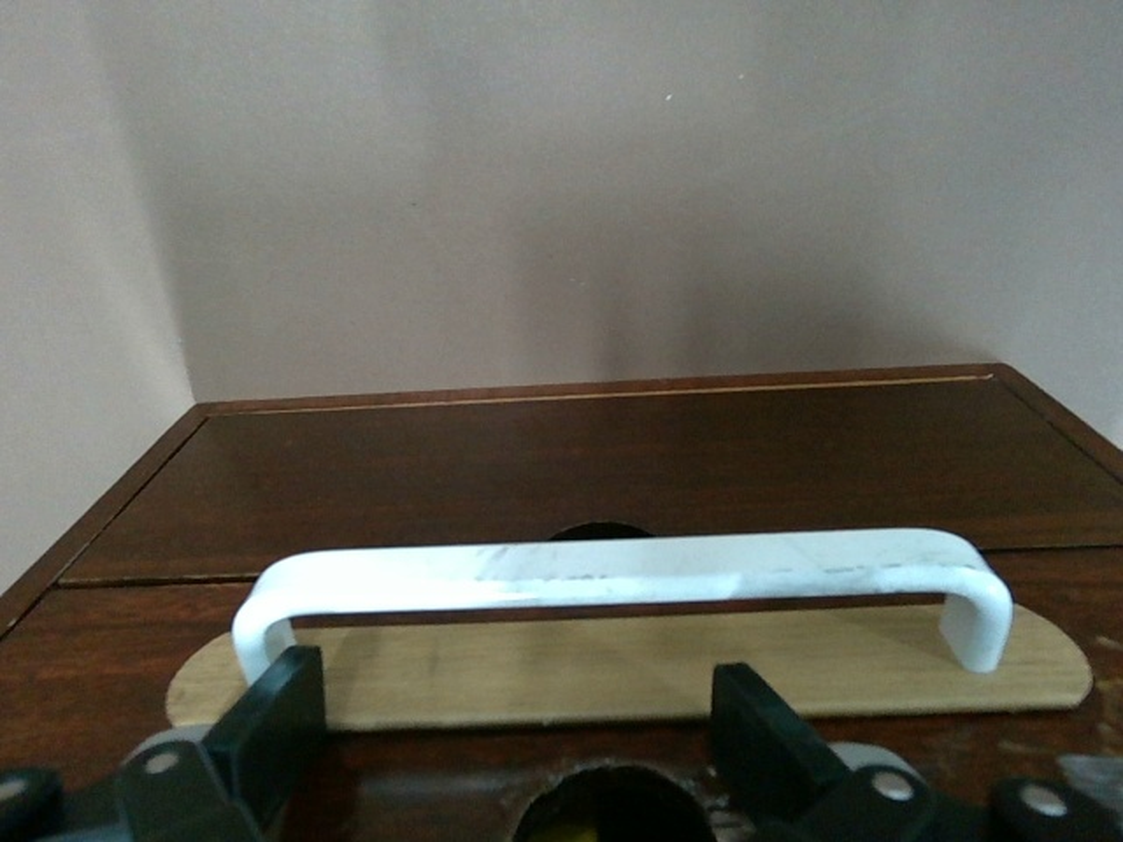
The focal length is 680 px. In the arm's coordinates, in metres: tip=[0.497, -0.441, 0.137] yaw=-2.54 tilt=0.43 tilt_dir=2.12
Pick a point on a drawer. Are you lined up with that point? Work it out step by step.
Drawer: at (616, 660)
Going straight down, the gripper lands at: (524, 685)
Error right in the image: about 0.022 m
Error up in the image: about 0.009 m
Image right, in the arm's axes = (cos(yaw), sin(yaw)) = (cos(-2.54), sin(-2.54)) = (-0.824, -0.566)
Image up, in the arm's axes = (-sin(yaw), cos(yaw)) = (0.566, -0.824)
Move = error right * image right + error up * image up = 0.022 * (-0.824, -0.566) + 0.009 * (0.566, -0.824) = (-0.013, -0.020) m
New position = tip + move = (0.497, -0.441) + (-0.013, -0.020) = (0.484, -0.461) m
Distance to move = sqrt((-0.013)^2 + (-0.020)^2) = 0.024 m
Lined up (within 0.02 m)? 0.024 >= 0.02, so no
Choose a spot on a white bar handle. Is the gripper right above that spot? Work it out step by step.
White bar handle: at (623, 579)
Going straight down, the gripper lands at: (524, 685)
Error right in the image: about 0.022 m
Error up in the image: about 0.042 m
Image right, in the arm's axes = (cos(yaw), sin(yaw)) = (cos(-2.54), sin(-2.54)) = (-0.824, -0.566)
Image up, in the arm's axes = (-sin(yaw), cos(yaw)) = (0.566, -0.824)
Move = error right * image right + error up * image up = 0.022 * (-0.824, -0.566) + 0.042 * (0.566, -0.824) = (0.006, -0.047) m
New position = tip + move = (0.497, -0.441) + (0.006, -0.047) = (0.503, -0.488) m
Distance to move = sqrt(0.006^2 + (-0.047)^2) = 0.047 m
Lined up (within 0.02 m)? 0.047 >= 0.02, so no
